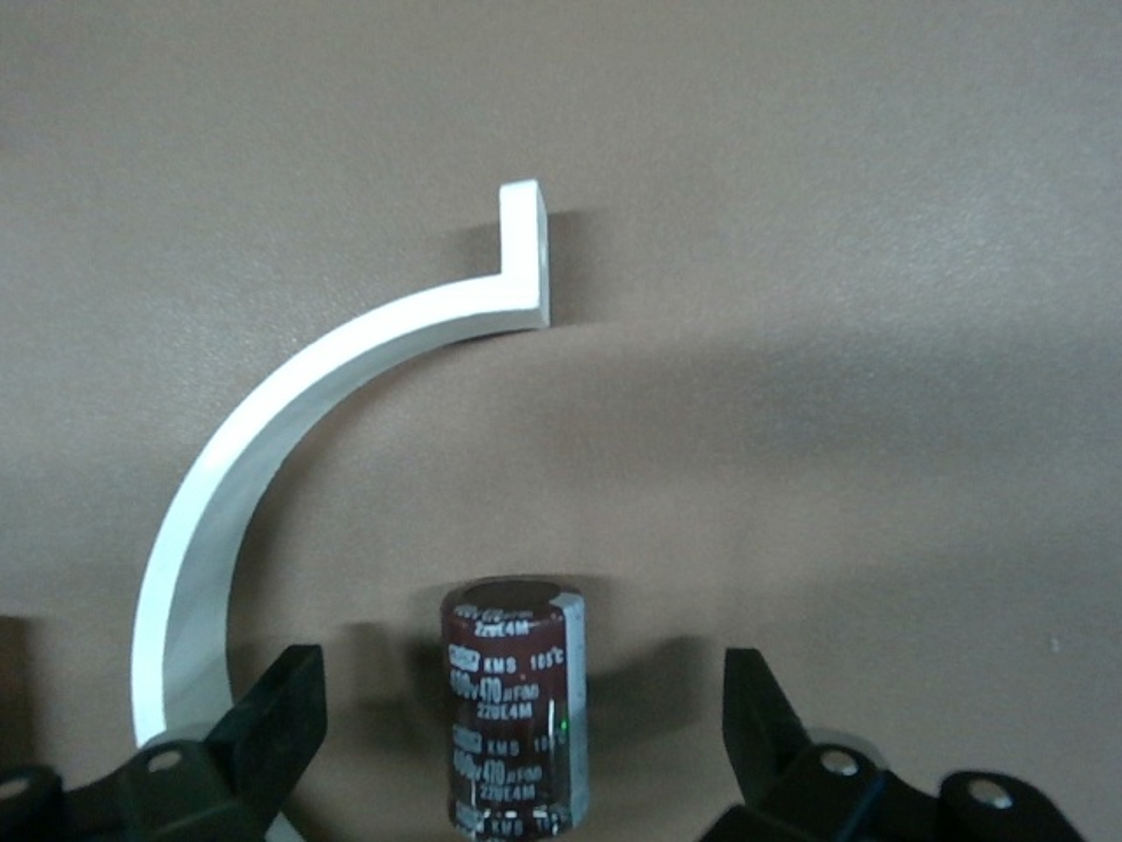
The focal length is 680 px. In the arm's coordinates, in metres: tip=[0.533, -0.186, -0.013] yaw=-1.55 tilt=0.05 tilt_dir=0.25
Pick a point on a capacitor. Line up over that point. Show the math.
Capacitor: pixel (512, 632)
Where the gripper would land: (523, 685)
Offset right in the image ≈ 0.001 m
Offset up in the image ≈ 0.025 m
Image right, in the arm's axes = (cos(yaw), sin(yaw)) = (cos(-1.55), sin(-1.55)) = (0.021, -1.000)
Image up, in the arm's axes = (-sin(yaw), cos(yaw)) = (1.000, 0.021)
Move = offset right × image right + offset up × image up = 0.001 × (0.021, -1.000) + 0.025 × (1.000, 0.021) = (0.025, 0.000) m
New position = tip + move = (0.533, -0.186) + (0.025, 0.000) = (0.558, -0.186) m
Distance to move = √(0.025² + 0.000²) = 0.025 m
Lined up before the move (within 0.02 m)? 0.025 ≥ 0.02, so no
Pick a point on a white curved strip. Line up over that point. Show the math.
White curved strip: pixel (181, 679)
Where the gripper would land: (523, 685)
Offset right in the image ≈ -0.071 m
Offset up in the image ≈ 0.011 m
Image right, in the arm's axes = (cos(yaw), sin(yaw)) = (cos(-1.55), sin(-1.55)) = (0.021, -1.000)
Image up, in the arm's axes = (-sin(yaw), cos(yaw)) = (1.000, 0.021)
Move = offset right × image right + offset up × image up = -0.071 × (0.021, -1.000) + 0.011 × (1.000, 0.021) = (0.010, 0.071) m
New position = tip + move = (0.533, -0.186) + (0.010, 0.071) = (0.543, -0.115) m
Distance to move = √(0.010² + 0.071²) = 0.072 m
Lined up before the move (within 0.02 m)? 0.072 ≥ 0.02, so no
